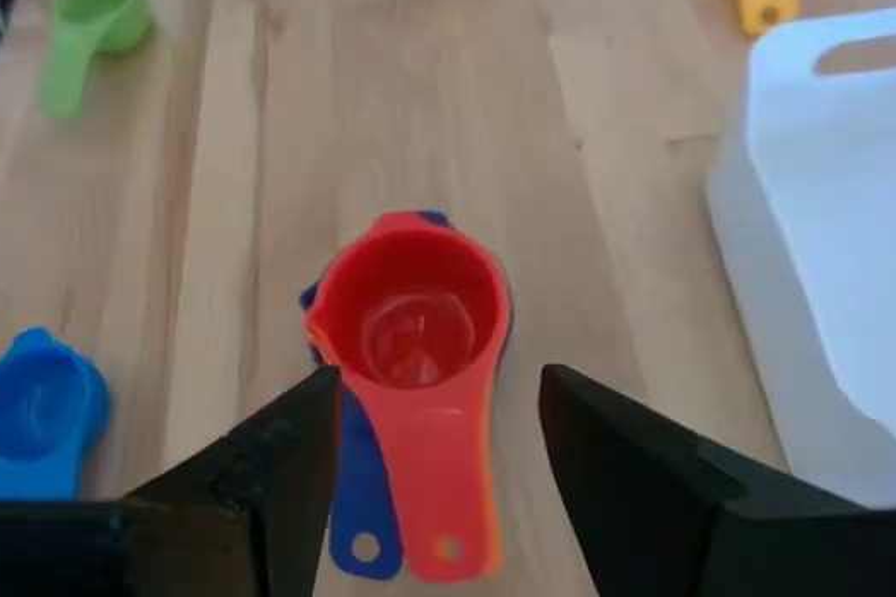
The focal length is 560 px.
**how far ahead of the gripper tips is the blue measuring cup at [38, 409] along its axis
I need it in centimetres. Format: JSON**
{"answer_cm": 14.5}

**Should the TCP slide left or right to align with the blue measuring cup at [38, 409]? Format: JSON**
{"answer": "left"}

